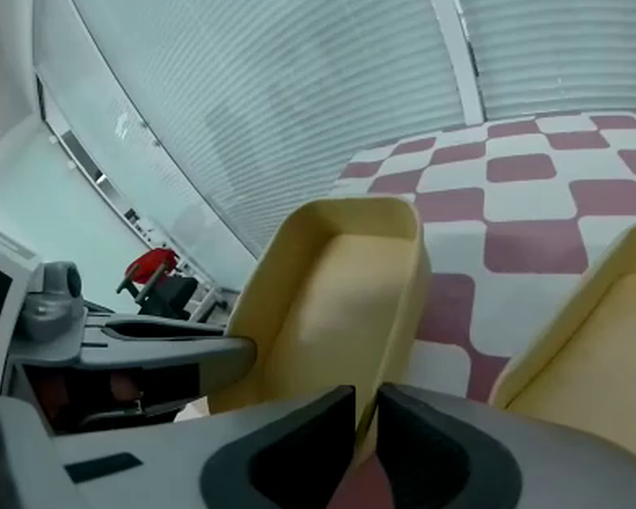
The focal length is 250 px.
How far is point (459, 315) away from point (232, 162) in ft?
2.81

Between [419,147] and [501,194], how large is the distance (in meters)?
0.23

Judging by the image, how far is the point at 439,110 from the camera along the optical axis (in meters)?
0.40

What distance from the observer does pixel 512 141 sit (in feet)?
0.88

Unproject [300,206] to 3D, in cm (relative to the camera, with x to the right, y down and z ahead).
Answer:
(-1.3, -3.5, 17.9)

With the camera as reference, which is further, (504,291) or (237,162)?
(237,162)

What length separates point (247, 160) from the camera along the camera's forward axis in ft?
2.57

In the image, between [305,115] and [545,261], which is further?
[305,115]

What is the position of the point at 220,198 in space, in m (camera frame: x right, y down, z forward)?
(-0.408, -0.233, 1.021)

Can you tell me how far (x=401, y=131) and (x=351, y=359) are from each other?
49.6 cm

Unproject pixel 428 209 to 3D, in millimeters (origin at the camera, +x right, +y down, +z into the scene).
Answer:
(123, -52, 257)

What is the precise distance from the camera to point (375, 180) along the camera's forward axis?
380mm

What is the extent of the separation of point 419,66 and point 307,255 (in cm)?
43.4

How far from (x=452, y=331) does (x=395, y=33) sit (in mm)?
498

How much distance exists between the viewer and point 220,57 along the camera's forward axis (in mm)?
544

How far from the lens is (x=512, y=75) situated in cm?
28.7

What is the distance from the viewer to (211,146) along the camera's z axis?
0.81 metres

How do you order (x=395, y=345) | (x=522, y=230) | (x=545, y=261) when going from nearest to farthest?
(x=395, y=345)
(x=545, y=261)
(x=522, y=230)

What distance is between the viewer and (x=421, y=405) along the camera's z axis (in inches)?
2.89

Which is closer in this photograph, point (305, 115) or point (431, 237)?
point (431, 237)

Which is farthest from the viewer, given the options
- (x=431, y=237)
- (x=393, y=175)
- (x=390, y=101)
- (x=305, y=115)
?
(x=305, y=115)

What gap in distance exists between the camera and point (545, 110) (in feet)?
0.93

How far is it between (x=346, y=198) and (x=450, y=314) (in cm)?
11.2
